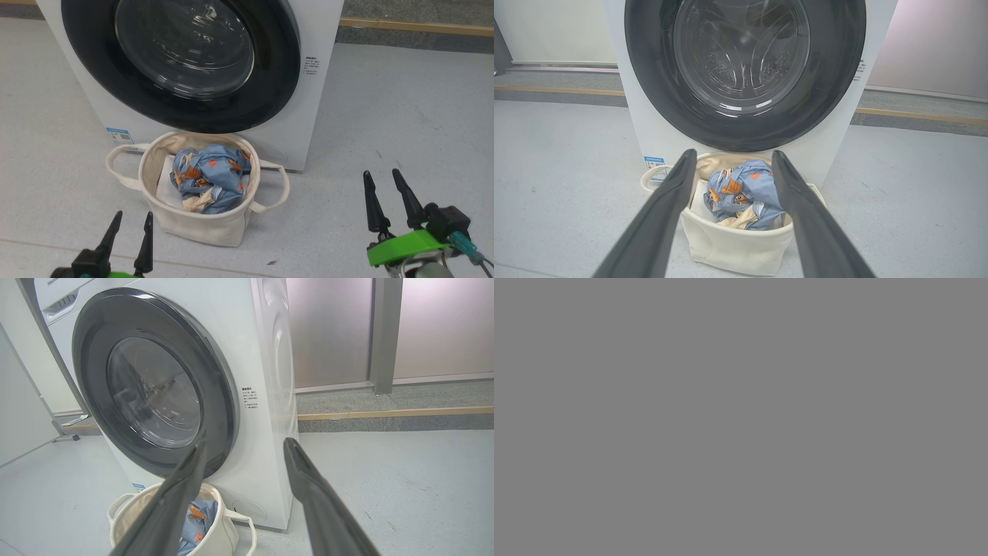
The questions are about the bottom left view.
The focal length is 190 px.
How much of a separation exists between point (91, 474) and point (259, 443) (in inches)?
51.93

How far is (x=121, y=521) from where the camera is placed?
52.5 centimetres

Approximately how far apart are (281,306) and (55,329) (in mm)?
668

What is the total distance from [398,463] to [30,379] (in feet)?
9.259

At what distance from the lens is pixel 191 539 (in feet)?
1.434

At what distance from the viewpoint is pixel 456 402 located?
2.900 feet

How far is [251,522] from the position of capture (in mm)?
479

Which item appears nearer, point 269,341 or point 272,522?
point 269,341

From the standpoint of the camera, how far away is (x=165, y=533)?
0.204ft

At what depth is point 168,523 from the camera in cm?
6.5

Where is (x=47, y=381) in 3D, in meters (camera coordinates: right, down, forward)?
(-1.978, -0.350, 1.836)

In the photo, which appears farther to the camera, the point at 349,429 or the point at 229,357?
the point at 349,429

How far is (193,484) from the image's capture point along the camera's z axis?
0.276 ft

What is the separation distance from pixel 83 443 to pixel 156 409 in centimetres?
172.4

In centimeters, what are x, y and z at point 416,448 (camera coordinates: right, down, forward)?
(78.6, 14.6, 84.4)

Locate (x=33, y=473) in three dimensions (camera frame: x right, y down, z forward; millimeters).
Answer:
(-1616, 436, 1381)

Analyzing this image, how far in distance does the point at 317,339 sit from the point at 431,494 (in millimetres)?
947

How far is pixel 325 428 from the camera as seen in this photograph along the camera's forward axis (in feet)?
3.552

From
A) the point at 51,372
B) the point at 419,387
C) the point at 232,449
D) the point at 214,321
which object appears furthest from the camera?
the point at 51,372

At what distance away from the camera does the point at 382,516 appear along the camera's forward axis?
606 millimetres

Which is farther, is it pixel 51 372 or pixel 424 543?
pixel 51 372

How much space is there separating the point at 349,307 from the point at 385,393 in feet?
1.791

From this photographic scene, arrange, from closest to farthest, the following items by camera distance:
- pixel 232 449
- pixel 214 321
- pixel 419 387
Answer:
1. pixel 214 321
2. pixel 232 449
3. pixel 419 387
